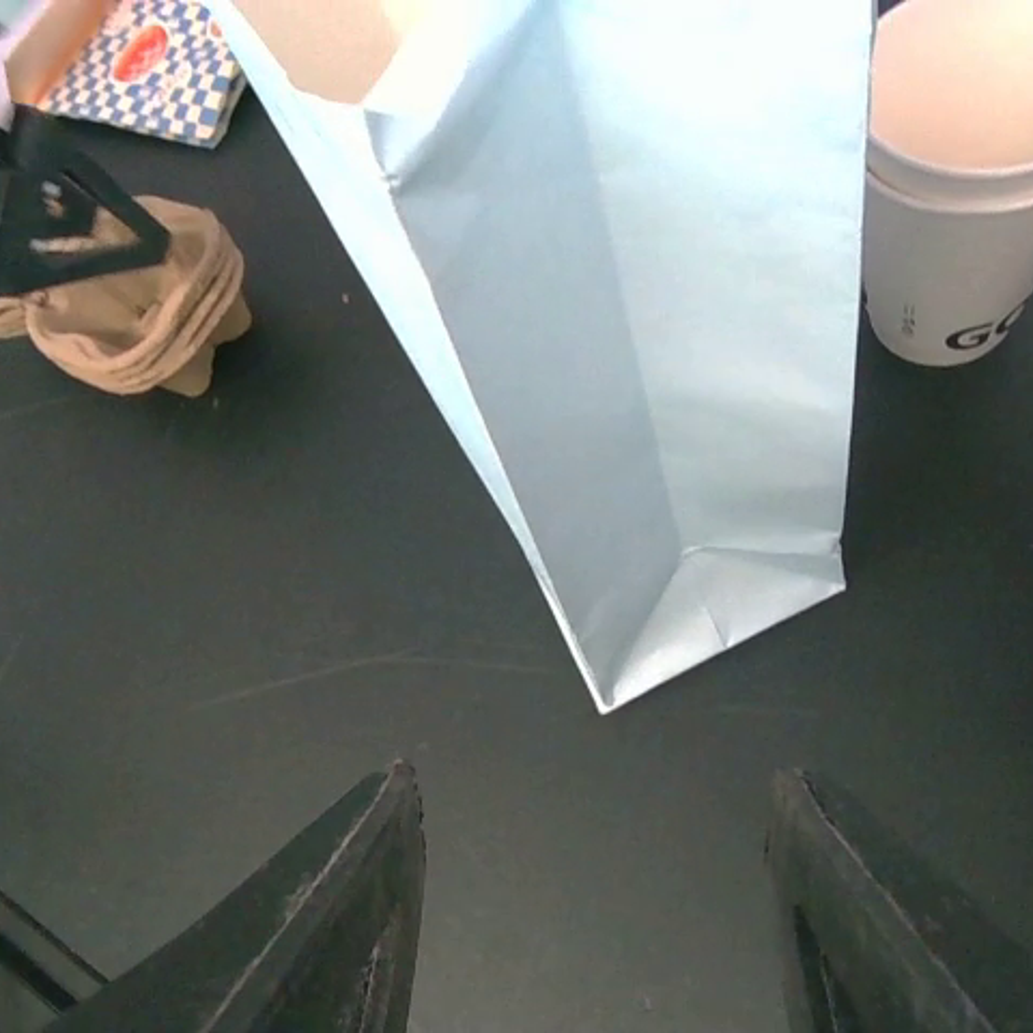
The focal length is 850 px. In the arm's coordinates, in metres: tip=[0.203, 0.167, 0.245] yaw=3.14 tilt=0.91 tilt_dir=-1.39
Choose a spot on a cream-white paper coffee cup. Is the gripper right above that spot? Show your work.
Cream-white paper coffee cup: at (950, 267)
Going straight down, the gripper lands at: (743, 876)
Gap right in the picture ≈ 0.094 m
Gap up in the picture ≈ 0.196 m
Picture right, in the arm's axes = (cos(yaw), sin(yaw)) = (cos(3.14), sin(3.14)) = (-1.000, 0.002)
Picture up, in the arm's axes = (-sin(yaw), cos(yaw)) = (-0.002, -1.000)
Move = gap right × picture right + gap up × picture up = 0.094 × (-1.000, 0.002) + 0.196 × (-0.002, -1.000) = (-0.094, -0.196) m
New position = tip + move = (0.203, 0.167) + (-0.094, -0.196) = (0.109, -0.029) m
Length of the move = √((-0.094)² + (-0.196)²) = 0.217 m
Lined up (within 0.02 m)? 0.217 ≥ 0.02, so no
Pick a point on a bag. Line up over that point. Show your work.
Bag: at (590, 203)
Going straight down, the gripper lands at: (743, 876)
Gap right in the picture ≈ -0.003 m
Gap up in the picture ≈ 0.110 m
Picture right, in the arm's axes = (cos(yaw), sin(yaw)) = (cos(3.14), sin(3.14)) = (-1.000, 0.002)
Picture up, in the arm's axes = (-sin(yaw), cos(yaw)) = (-0.002, -1.000)
Move = gap right × picture right + gap up × picture up = -0.003 × (-1.000, 0.002) + 0.110 × (-0.002, -1.000) = (0.003, -0.110) m
New position = tip + move = (0.203, 0.167) + (0.003, -0.110) = (0.206, 0.057) m
Length of the move = √(0.003² + (-0.110)²) = 0.110 m
Lined up before moving (within 0.02 m)? 0.110 ≥ 0.02, so no
